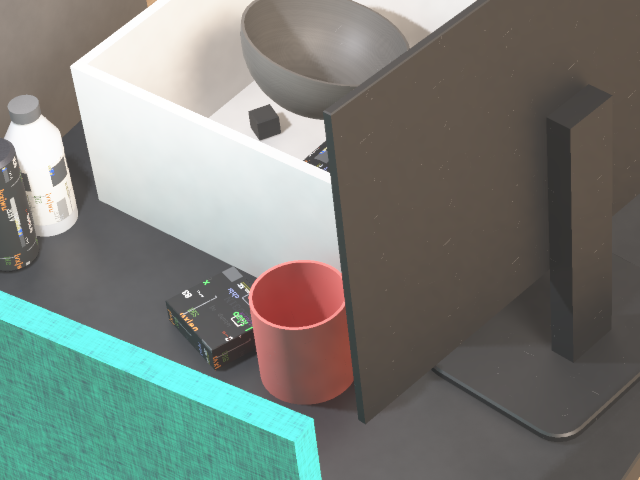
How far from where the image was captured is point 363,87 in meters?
1.492

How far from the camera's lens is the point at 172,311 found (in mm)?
1934

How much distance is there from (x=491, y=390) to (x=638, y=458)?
0.477 ft

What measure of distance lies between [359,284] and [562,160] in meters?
0.226

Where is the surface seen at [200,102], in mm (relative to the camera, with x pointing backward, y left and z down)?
(-2154, 124, -143)

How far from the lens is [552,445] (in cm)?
179.7

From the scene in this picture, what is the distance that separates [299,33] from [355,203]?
53.3 centimetres

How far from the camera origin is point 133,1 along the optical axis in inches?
100.72

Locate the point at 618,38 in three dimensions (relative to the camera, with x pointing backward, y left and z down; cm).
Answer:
(-172.2, -24.8, -16.8)

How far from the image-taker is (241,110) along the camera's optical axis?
2180 millimetres

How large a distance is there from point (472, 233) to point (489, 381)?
8.31 inches

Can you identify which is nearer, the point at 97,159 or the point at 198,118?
the point at 198,118

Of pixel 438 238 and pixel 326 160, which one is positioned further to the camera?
pixel 326 160

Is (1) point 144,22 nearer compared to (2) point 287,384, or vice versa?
(2) point 287,384

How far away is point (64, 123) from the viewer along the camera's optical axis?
2.513m

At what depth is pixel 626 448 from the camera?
1.786 meters

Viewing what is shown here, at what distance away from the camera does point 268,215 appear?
191.4cm

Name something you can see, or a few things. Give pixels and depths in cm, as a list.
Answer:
- box [216,317]: 191.4 cm
- bowl [315,50]: 204.7 cm
